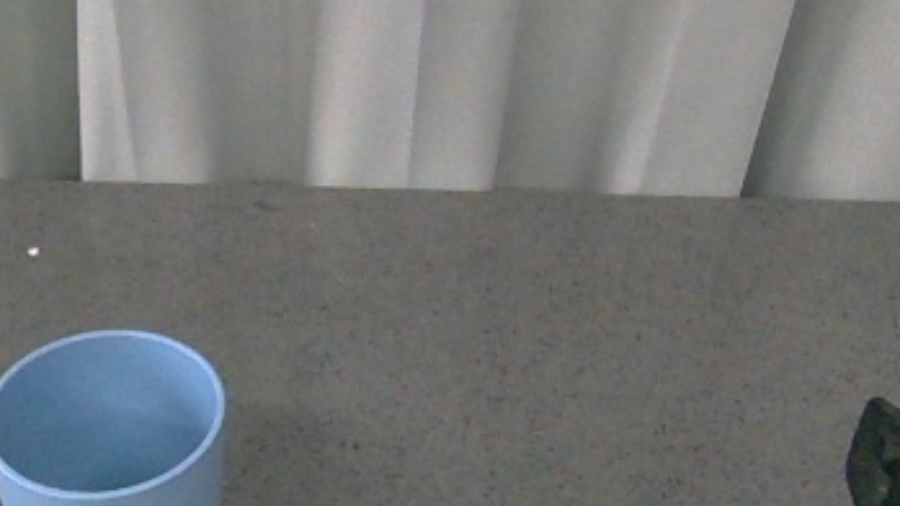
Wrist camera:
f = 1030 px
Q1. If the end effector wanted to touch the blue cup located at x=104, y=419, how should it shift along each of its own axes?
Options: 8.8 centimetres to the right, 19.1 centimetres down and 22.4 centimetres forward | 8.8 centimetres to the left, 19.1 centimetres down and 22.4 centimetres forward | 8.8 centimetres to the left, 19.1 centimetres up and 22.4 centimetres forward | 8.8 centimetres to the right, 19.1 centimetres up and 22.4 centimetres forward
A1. 8.8 centimetres to the left, 19.1 centimetres down and 22.4 centimetres forward

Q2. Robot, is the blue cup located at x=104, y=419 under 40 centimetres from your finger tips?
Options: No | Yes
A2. Yes

